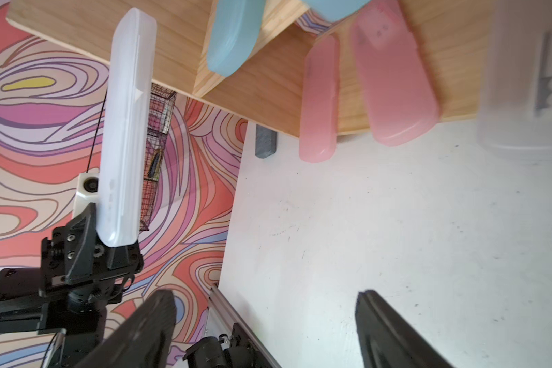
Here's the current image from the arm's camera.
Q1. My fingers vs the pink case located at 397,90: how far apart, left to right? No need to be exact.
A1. Right 16 cm

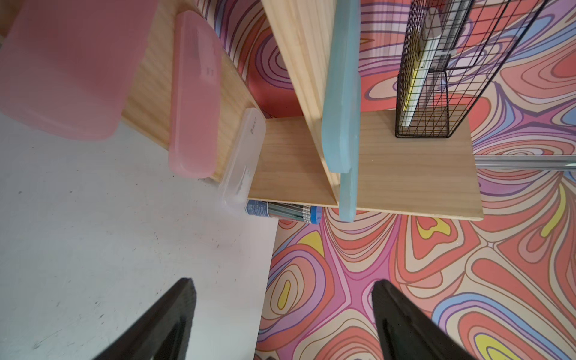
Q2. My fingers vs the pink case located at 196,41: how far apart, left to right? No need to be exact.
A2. Left 13 cm

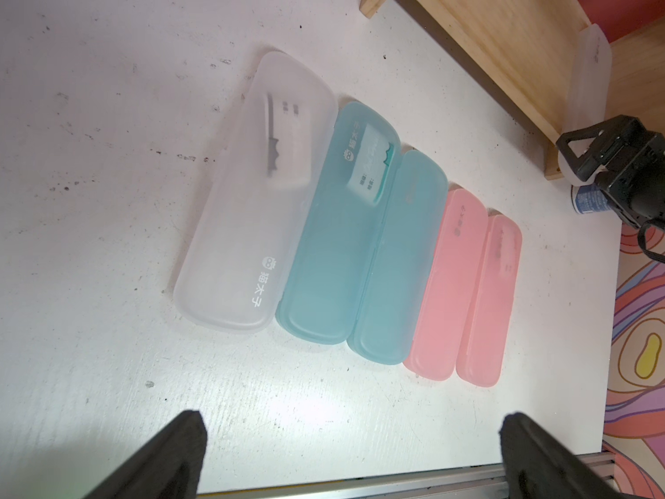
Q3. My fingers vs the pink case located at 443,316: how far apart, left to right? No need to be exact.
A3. Right 10 cm

